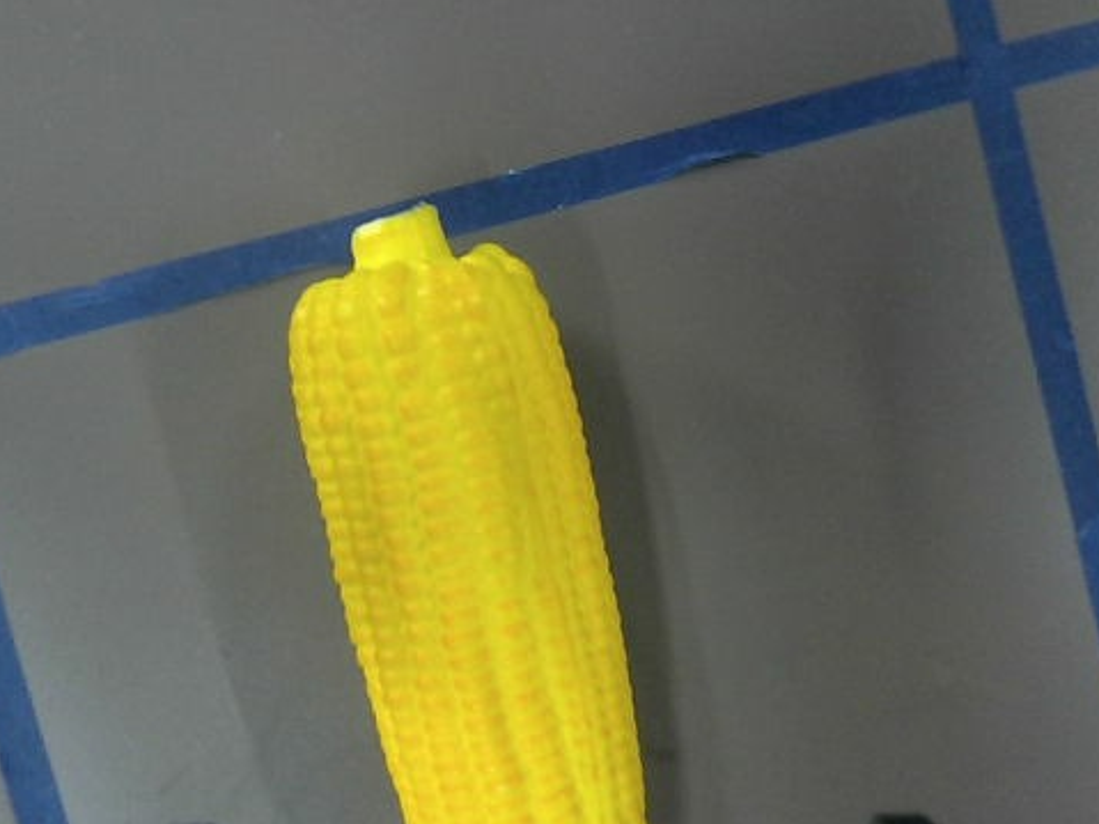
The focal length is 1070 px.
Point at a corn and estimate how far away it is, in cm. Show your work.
Pixel: (432, 384)
Opposite edges: (356, 650), (610, 589)
Span in the image = sqrt((610 - 356)^2 + (650 - 589)^2) = 261 px
Real span: about 4.7 cm
Distance from the camera = focal length * real span / span in the image = 1070 * 4.7 / 261 = 19.3 cm
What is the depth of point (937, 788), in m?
0.236
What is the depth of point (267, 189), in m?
0.218
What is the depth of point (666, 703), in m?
0.230
